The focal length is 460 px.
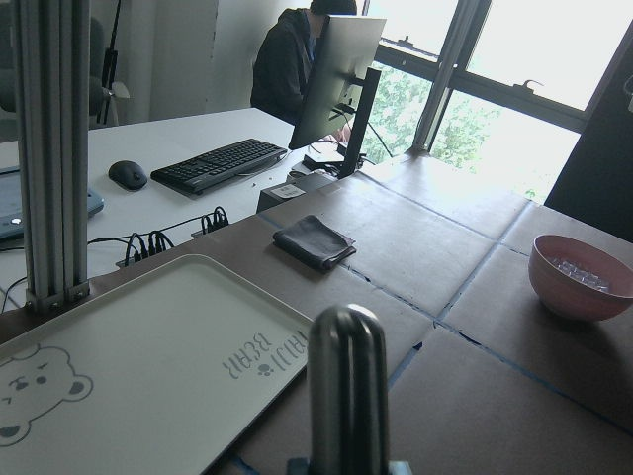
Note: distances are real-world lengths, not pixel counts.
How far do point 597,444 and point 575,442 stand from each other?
34 mm

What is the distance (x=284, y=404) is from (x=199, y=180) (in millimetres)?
744

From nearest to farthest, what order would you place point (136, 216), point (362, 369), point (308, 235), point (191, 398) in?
1. point (362, 369)
2. point (191, 398)
3. point (308, 235)
4. point (136, 216)

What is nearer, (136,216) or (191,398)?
(191,398)

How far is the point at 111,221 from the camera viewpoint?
95.3 centimetres

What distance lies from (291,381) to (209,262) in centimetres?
25.5

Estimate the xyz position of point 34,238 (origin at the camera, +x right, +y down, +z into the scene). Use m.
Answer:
(-0.325, -0.001, 0.527)

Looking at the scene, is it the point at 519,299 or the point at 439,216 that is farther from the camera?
the point at 439,216

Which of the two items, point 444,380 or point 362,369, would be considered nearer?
point 362,369

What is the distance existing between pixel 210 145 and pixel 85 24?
37.93 inches

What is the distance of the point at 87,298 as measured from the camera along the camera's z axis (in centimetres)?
60.7

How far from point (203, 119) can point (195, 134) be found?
0.158 metres

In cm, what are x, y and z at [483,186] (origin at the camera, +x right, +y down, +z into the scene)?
(49.8, -16.1, 138.0)

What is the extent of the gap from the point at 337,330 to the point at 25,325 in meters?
0.552

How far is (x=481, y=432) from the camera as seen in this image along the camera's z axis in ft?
1.861

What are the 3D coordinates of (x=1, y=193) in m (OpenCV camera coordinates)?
(-0.612, -0.091, 0.888)

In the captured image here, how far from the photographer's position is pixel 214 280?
69.9 cm

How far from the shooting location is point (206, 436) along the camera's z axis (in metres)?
0.474

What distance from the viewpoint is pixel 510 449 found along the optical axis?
55.5 centimetres

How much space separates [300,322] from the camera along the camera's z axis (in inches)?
26.03

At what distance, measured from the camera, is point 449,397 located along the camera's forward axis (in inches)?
23.92

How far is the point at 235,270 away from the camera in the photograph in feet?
2.424

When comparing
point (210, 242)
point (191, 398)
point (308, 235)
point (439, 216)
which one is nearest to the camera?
point (191, 398)
